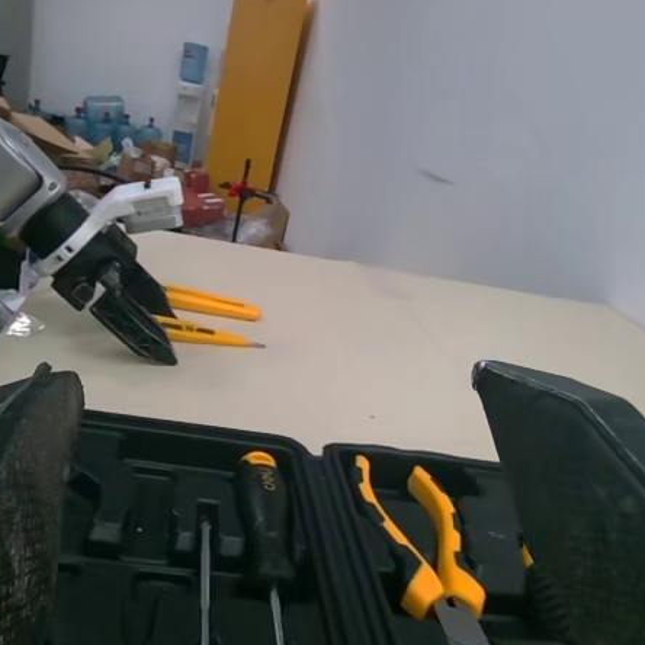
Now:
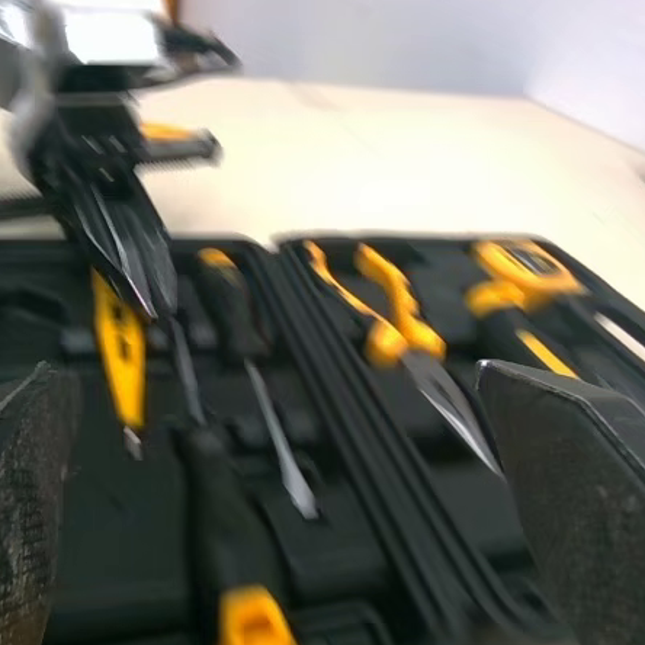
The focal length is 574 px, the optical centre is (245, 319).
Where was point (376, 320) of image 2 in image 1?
[415, 559]
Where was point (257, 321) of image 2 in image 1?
[288, 538]
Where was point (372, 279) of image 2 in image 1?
[420, 505]
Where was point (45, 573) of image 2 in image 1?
on the gripper
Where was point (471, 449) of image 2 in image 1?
out of view
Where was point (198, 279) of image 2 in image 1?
[237, 481]
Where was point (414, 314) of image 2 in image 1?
[458, 555]
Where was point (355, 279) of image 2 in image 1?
[400, 503]
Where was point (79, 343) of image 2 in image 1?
[106, 534]
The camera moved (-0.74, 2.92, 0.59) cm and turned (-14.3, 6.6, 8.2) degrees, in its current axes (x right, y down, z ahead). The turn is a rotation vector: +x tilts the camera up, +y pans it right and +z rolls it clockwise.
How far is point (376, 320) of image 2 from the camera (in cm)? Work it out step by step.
Match in image 1: (415, 559)
Lens distortion: small
Without the rotation = (415, 559) rotated by (14.3, -6.6, -8.2) degrees = (356, 381)
Disparity in y = 381 - 320 = 61 px
Pixels from centre = 381 - 319 = 62 px
Depth = (focal length × move down - pixels from centre × move ahead) / disparity = (574 × 2.92 - 62 × 0.59) / 61 = (1676.08 - 36.58) / 61 = 1639.5 / 61 = 26.9 cm
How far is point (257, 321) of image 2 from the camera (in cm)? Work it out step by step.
Match in image 1: (288, 538)
Lens distortion: small
Without the rotation = (288, 538) rotated by (14.3, -6.6, -8.2) degrees = (240, 382)
Disparity in y = 382 - 321 = 61 px
Pixels from centre = 382 - 319 = 63 px
Depth = (focal length × move down - pixels from centre × move ahead) / disparity = (574 × 2.92 - 63 × 0.59) / 61 = (1676.08 - 37.17) / 61 = 1638.91 / 61 = 26.9 cm
